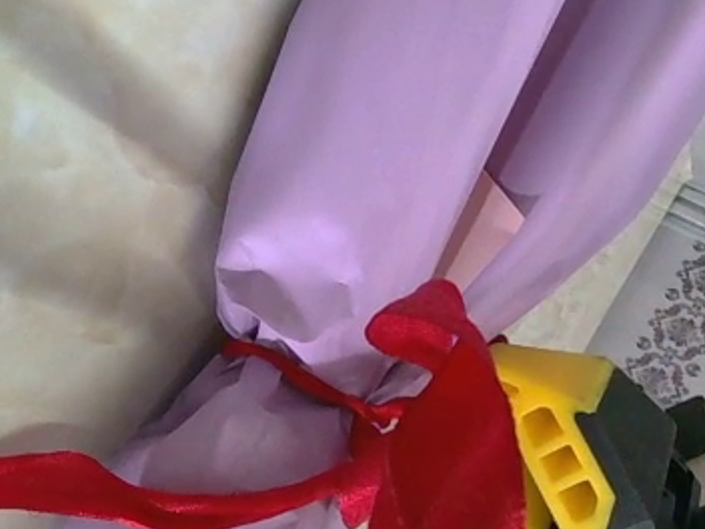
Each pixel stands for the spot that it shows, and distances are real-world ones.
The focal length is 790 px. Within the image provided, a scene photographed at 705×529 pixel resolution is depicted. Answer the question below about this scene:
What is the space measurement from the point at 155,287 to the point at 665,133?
5.38 inches

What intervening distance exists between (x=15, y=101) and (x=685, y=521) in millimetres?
200

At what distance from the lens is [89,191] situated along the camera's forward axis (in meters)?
0.174

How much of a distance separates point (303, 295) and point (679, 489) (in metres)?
0.138

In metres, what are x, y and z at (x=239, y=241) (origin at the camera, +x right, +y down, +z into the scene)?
(-0.027, -0.005, 0.195)

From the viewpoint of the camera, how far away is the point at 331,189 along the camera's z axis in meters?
0.183

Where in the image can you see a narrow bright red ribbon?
(443, 453)

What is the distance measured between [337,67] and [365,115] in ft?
0.040

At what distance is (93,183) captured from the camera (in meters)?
0.174

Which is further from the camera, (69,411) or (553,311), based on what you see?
(553,311)

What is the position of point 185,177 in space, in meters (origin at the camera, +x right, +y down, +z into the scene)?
(-0.039, -0.020, 0.195)

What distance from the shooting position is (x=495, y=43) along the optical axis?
0.168 m

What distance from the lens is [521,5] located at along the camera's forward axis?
0.544 ft

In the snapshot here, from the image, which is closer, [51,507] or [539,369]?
[51,507]

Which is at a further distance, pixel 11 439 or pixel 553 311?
pixel 553 311

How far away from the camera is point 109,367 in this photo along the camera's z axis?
203 mm

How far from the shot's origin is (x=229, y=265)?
0.648 feet

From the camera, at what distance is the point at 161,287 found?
0.206 meters
